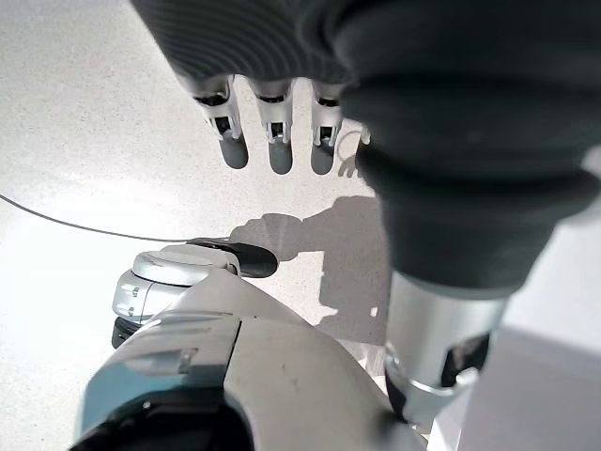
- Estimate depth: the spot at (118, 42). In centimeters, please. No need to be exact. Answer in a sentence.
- Seen from the camera, the spot at (118, 42) lies at a depth of 58 centimeters.
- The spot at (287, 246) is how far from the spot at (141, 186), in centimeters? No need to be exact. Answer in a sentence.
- Between the spot at (141, 186) and the spot at (287, 246), the distance is 34 centimeters.
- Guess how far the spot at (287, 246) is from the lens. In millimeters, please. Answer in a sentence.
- The spot at (287, 246) is at a depth of 703 millimeters.
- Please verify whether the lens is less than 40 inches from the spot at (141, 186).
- Yes.
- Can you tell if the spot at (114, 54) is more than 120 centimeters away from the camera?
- No.
